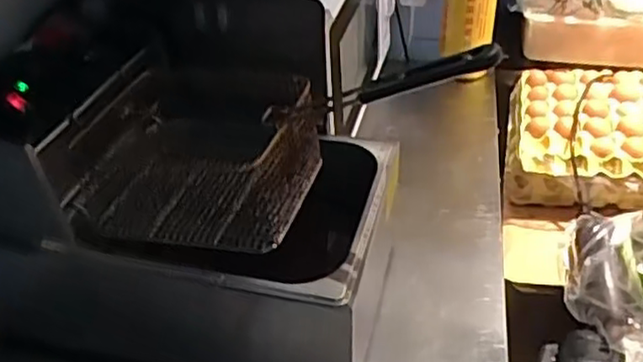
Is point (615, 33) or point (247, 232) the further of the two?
point (615, 33)

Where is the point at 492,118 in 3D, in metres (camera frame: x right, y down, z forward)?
(0.290, -0.106, 1.133)

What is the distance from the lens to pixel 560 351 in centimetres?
89.4

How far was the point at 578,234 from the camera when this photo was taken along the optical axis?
969mm

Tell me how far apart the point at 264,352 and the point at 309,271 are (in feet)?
0.856

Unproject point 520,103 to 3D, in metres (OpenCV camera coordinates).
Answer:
(0.343, -0.134, 1.155)

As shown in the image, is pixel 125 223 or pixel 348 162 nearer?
pixel 125 223

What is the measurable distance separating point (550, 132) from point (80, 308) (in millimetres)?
743

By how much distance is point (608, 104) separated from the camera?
42.50 inches

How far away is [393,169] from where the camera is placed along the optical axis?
74.1 cm

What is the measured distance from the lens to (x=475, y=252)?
33.15 inches

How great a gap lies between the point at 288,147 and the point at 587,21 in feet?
2.461

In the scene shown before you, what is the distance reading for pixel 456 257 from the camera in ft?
2.679

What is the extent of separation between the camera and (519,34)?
1182mm

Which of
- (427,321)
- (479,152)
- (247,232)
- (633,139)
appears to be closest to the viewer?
(247,232)

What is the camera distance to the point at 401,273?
80.8 cm

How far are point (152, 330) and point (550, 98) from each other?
0.768 meters

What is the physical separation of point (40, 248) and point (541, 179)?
75.0 centimetres

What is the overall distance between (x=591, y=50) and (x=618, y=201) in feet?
0.963

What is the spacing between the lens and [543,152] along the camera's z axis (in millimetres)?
1032

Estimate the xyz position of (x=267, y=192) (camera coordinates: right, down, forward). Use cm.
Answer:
(-5.0, 1.0, 61.7)

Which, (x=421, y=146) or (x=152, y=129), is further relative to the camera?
(x=421, y=146)

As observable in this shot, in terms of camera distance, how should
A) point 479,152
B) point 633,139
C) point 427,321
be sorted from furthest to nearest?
point 479,152 > point 633,139 > point 427,321
